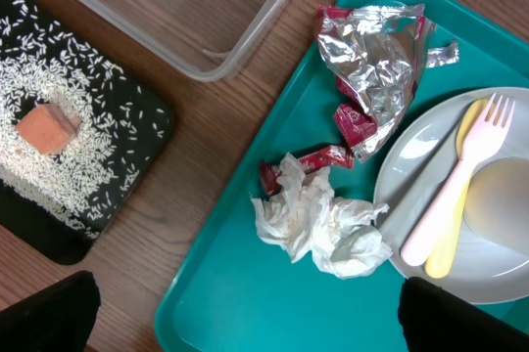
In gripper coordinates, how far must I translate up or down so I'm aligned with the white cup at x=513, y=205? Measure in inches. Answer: 1.9 inches down
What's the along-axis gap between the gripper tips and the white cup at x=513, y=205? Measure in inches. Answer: 5.0 inches
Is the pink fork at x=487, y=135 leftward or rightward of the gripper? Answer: Right
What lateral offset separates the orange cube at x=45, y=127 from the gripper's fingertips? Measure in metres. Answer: 0.182 metres to the left
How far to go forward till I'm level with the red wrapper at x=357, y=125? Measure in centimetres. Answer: 16.9 centimetres
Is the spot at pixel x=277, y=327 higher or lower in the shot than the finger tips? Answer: Lower
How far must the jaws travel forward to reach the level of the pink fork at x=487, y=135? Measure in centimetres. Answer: 16.9 centimetres
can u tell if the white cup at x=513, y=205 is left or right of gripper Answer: Right
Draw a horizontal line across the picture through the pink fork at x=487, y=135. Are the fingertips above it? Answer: No
